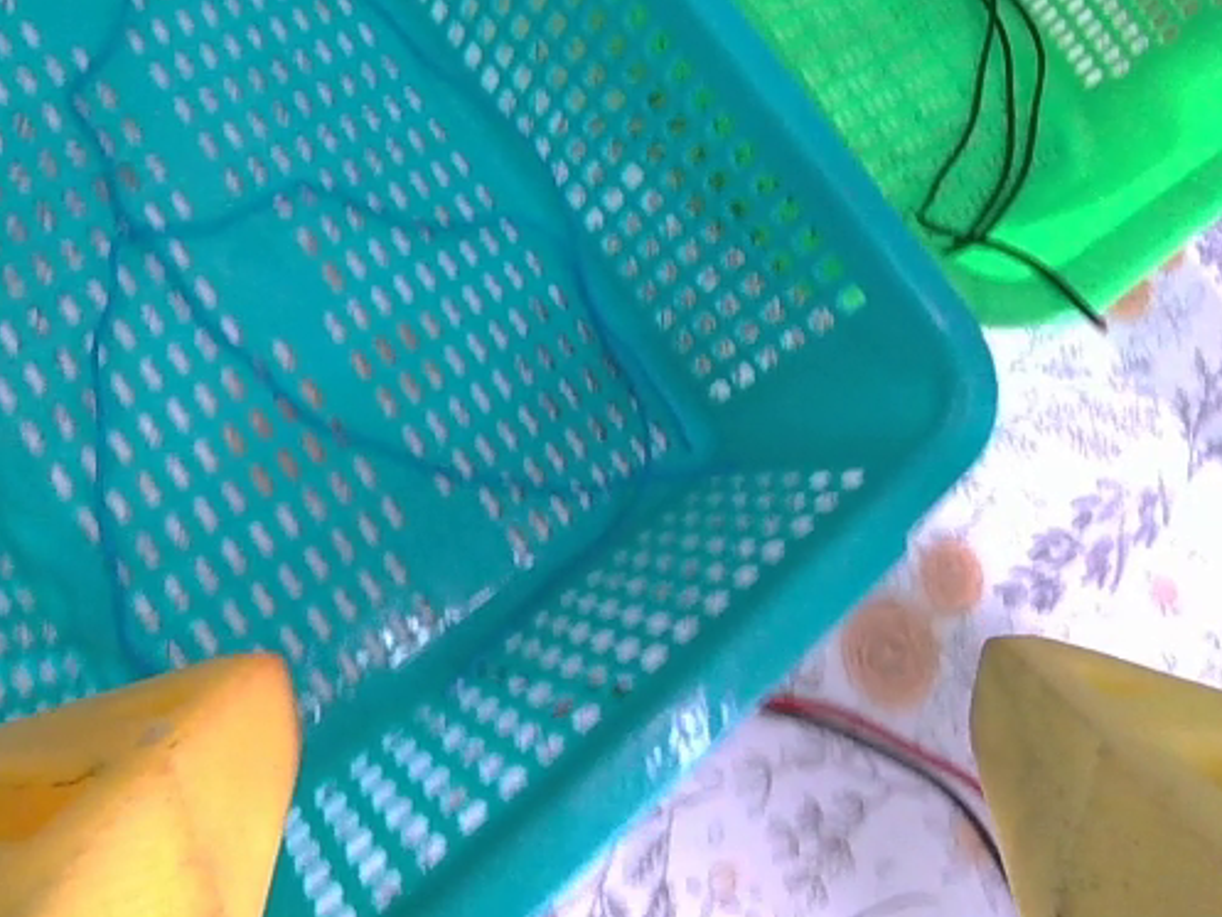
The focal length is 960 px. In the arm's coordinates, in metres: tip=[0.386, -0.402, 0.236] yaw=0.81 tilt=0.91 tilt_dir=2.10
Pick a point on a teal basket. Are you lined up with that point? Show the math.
Teal basket: at (903, 419)
Spot straight below the gripper: (400, 736)
Offset right in the picture ≈ 0.124 m
Offset up in the picture ≈ 0.080 m
Picture right, in the arm's axes = (cos(yaw), sin(yaw)) = (cos(0.81), sin(0.81)) = (0.689, 0.724)
Picture up, in the arm's axes = (-sin(yaw), cos(yaw)) = (-0.724, 0.689)
Move = offset right * picture right + offset up * picture up = 0.124 * (0.689, 0.724) + 0.080 * (-0.724, 0.689) = (0.028, 0.145) m
New position = tip + move = (0.386, -0.402) + (0.028, 0.145) = (0.414, -0.257) m
Length of the move = sqrt(0.028^2 + 0.145^2) = 0.148 m
Lined up (within 0.02 m)? 0.148 >= 0.02, so no
